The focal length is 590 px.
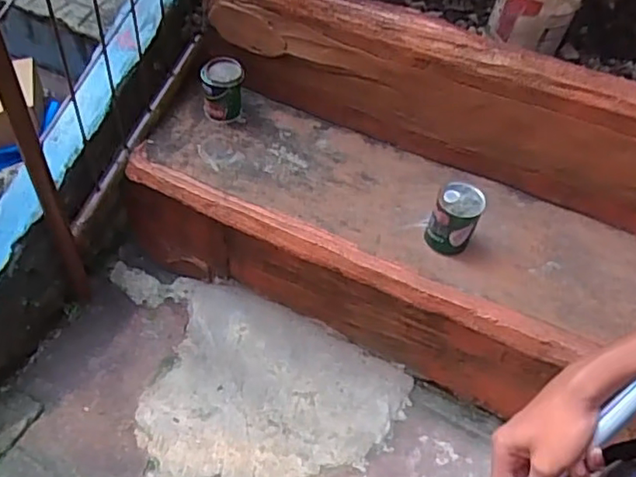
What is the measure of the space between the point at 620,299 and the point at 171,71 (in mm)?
1229

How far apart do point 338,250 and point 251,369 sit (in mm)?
429

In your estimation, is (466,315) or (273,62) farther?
(273,62)

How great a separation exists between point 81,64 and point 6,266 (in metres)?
0.60

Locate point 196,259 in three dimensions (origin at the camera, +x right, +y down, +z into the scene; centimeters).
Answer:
(-34.5, 5.9, 167.3)

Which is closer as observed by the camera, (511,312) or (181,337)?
(511,312)

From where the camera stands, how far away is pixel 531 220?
147.9cm

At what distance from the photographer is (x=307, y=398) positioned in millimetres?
1536

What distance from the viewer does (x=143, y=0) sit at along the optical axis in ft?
4.84

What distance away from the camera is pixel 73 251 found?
60.58 inches

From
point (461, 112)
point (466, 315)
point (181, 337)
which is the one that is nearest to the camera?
point (466, 315)

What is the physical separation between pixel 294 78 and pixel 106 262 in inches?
29.28

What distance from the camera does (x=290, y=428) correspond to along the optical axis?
4.863 feet

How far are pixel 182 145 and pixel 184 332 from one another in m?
0.51

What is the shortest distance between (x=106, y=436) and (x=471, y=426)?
913 millimetres

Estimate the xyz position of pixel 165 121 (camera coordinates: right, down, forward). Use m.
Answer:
(-0.420, -0.321, 1.609)

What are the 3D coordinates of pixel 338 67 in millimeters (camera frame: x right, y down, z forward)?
(50, -432, 1512)

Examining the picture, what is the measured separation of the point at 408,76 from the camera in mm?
1449

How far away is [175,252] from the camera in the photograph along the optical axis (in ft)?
5.61

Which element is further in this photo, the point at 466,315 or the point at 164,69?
the point at 164,69

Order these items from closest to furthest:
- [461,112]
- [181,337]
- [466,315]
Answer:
[466,315] → [461,112] → [181,337]

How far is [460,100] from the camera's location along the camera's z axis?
1.43 metres

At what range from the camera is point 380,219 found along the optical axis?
145.4 cm
